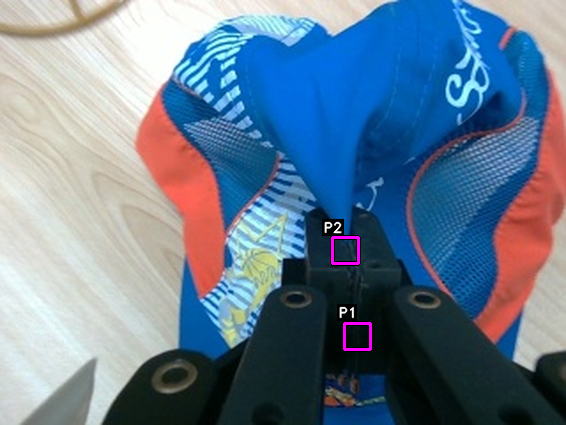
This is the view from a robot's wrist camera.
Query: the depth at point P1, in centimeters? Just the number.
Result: 8.1
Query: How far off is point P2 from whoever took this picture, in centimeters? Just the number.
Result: 8.9
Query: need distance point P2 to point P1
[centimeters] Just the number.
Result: 2.0
